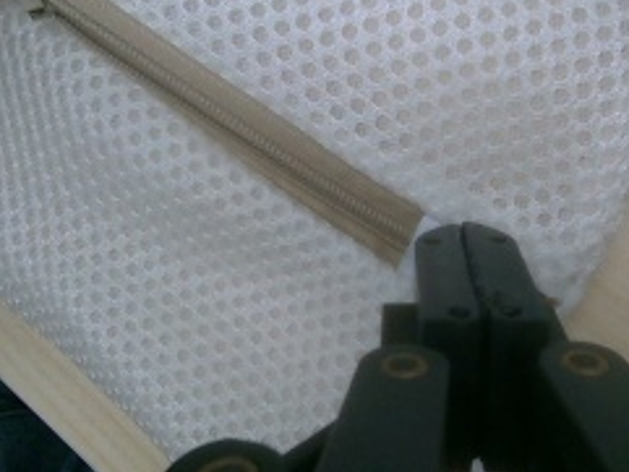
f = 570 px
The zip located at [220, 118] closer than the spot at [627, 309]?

No

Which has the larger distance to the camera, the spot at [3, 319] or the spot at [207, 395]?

The spot at [3, 319]

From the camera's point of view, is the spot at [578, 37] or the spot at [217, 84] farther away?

The spot at [217, 84]

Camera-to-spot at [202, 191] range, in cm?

12.3 cm

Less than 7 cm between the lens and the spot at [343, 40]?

No

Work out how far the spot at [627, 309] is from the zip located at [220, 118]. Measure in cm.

9.0 cm

